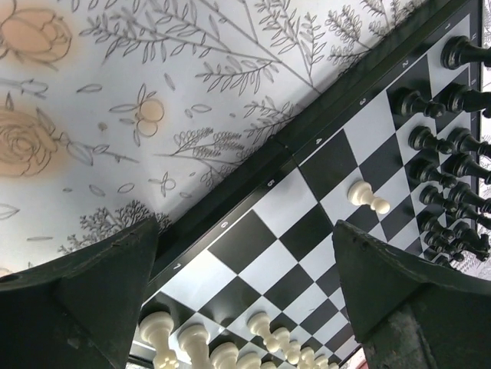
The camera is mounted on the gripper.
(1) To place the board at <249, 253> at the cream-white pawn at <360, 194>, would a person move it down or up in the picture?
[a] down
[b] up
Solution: b
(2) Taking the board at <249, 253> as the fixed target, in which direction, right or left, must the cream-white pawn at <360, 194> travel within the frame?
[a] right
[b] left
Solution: b
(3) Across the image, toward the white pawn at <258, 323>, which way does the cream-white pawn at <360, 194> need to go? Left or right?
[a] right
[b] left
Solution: b
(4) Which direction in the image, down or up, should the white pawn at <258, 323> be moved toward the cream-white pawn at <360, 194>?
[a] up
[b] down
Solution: a
